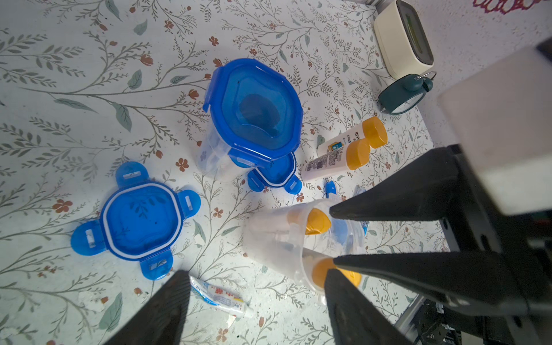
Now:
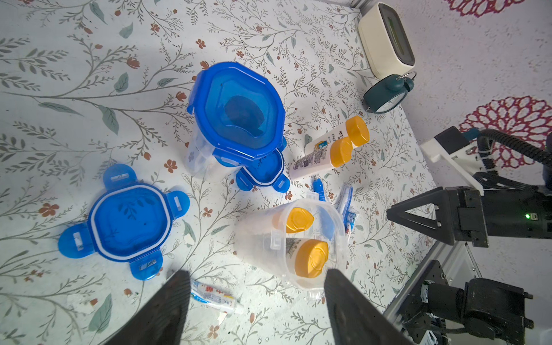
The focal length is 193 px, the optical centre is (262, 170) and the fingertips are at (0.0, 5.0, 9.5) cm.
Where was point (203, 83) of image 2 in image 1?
[221, 80]
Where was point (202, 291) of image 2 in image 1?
[212, 293]
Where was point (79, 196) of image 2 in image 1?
[92, 193]
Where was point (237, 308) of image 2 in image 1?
[247, 312]
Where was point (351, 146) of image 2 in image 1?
[368, 148]
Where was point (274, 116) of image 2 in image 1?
[292, 115]
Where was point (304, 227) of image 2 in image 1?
[319, 230]
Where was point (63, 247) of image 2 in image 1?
[76, 244]
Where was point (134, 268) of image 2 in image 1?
[145, 267]
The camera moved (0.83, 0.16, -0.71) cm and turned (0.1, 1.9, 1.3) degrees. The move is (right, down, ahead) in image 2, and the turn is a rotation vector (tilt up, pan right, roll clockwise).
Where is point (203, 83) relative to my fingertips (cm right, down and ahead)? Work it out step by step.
In image 1: (221, 80)
Lens distortion: small
Corrected for the turn = (221, 80) rotated by (-0.1, -1.9, -1.3) degrees = (212, 81)
Parallax in x = 212 - 203 = 9 px, too small to triangulate
Estimated depth: about 16.0 cm
Right of the camera: about -4.8 cm
Down from the camera: about -6.8 cm
From the fingertips = (right, down, depth) - fingertips = (-4.8, -6.8, 16.0) - (0.0, 5.0, 9.5) = (-4.8, -11.8, 6.5) cm
Is that point where the fingertips would close? no
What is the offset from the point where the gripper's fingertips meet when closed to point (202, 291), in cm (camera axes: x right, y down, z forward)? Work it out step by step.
In image 1: (212, 293)
Lens distortion: small
Corrected for the turn = (212, 293) rotated by (-0.1, -1.9, -1.3) degrees = (208, 296)
Parallax in x = 208 - 202 = 6 px, too small to triangulate
Estimated depth: about 23.8 cm
Right of the camera: about -7.3 cm
Down from the camera: about 13.9 cm
From the fingertips = (right, down, depth) - fingertips = (-7.3, 13.9, 23.8) - (0.0, 5.0, 9.5) = (-7.3, 8.9, 14.3) cm
Is that point where the fingertips would close? no
